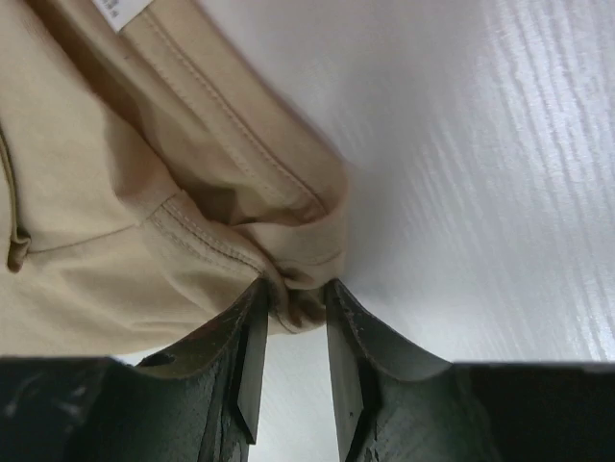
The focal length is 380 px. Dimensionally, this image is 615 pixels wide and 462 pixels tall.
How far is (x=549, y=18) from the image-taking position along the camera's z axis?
91 mm

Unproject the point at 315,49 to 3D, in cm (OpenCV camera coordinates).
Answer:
(0.2, -5.4, 10.9)

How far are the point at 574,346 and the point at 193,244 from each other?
0.140 metres

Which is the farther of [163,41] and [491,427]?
[163,41]

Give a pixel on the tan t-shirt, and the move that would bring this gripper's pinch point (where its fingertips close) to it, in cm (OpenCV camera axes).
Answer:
[115,192], offset (-6.4, -3.5, -1.6)

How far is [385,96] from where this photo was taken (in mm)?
110

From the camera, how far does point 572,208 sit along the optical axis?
110 millimetres

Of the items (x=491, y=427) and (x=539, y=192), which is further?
(x=539, y=192)

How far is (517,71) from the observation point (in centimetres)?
9.8

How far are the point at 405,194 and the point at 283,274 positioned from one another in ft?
0.171

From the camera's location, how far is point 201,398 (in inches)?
1.79

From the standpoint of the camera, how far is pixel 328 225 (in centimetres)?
12.8

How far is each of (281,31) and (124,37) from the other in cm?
5.2

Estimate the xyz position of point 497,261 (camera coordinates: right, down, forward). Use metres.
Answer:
(0.063, 0.009, 0.124)

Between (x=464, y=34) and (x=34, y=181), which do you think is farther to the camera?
(x=34, y=181)

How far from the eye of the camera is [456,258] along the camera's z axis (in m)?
0.128

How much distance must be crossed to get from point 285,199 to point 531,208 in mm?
77

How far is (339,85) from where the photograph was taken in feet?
0.368
